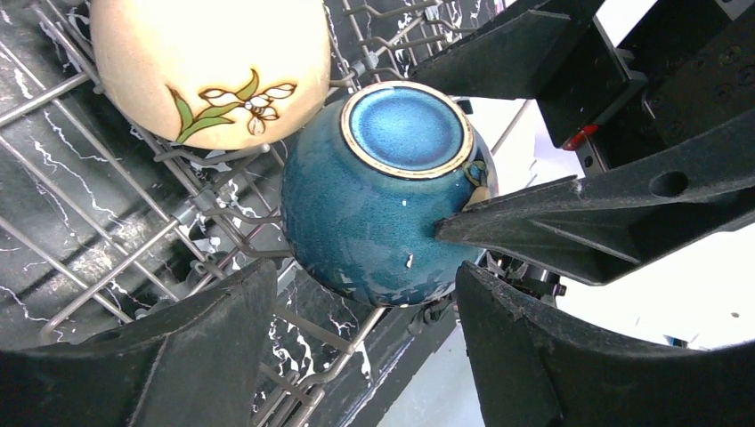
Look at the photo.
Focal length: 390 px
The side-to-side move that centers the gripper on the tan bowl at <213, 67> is 6.0 centimeters to the left.
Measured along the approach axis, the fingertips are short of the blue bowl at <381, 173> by 3.4 centimeters.
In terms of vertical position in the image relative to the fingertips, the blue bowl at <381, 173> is further up.
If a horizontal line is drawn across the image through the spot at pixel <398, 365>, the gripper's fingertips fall above it.
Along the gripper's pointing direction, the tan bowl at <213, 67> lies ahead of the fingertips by 6.0 centimeters.
